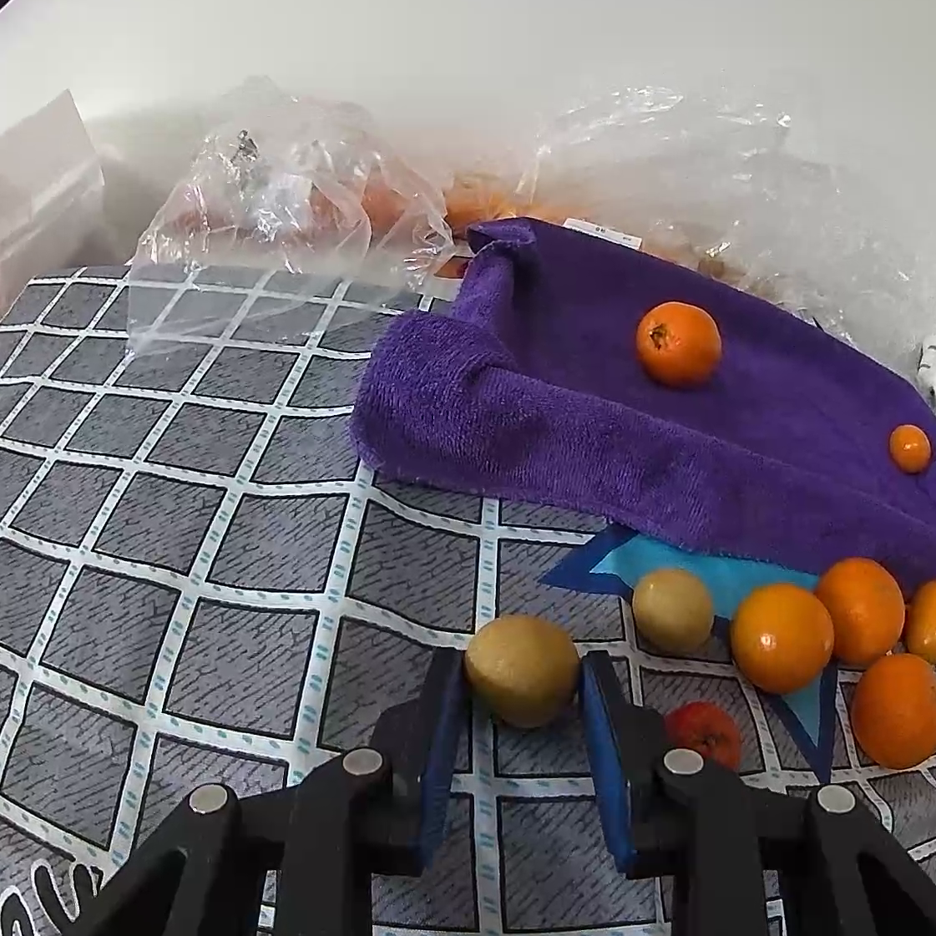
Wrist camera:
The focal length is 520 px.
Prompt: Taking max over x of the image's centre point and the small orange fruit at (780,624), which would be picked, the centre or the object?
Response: The object

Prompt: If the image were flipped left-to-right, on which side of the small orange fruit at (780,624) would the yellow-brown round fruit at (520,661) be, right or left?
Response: Right

